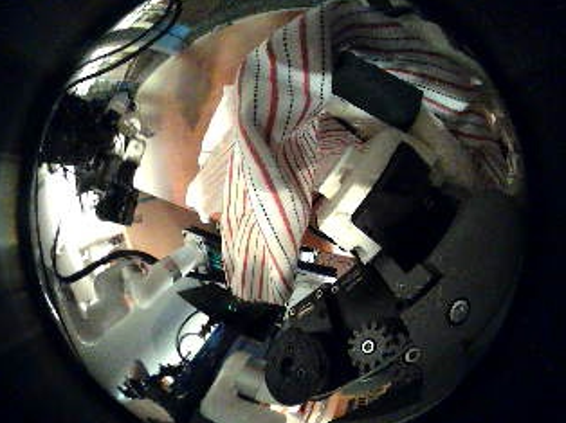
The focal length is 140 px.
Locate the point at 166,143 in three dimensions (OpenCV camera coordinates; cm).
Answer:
(-39.2, -23.1, 33.2)

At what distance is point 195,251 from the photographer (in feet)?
1.487

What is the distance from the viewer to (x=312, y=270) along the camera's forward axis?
365 mm

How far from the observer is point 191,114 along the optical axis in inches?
10.80

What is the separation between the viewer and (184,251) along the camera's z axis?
42.4 centimetres

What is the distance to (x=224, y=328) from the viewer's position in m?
0.296

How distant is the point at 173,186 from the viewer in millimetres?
368

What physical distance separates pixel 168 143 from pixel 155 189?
21.7cm

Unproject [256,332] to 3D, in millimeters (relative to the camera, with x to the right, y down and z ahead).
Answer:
(-80, 386, 338)

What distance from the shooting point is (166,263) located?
345mm

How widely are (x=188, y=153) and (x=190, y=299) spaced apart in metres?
0.490

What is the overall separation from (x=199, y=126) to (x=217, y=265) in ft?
1.588

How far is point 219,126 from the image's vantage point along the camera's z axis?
0.253 meters

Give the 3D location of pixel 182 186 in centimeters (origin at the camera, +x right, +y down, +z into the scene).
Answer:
(-30.7, -7.7, 35.3)

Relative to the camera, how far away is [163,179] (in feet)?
1.252
